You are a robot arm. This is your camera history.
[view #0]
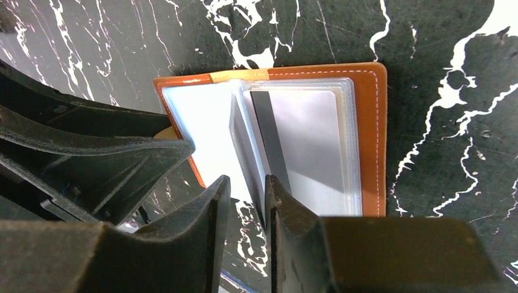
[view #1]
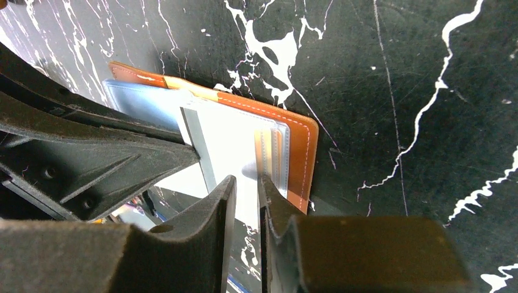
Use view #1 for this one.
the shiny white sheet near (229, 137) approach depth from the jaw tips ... 18 millimetres
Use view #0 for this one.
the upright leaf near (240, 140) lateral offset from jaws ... left by 3 millimetres
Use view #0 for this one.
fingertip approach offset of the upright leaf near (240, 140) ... 22 millimetres
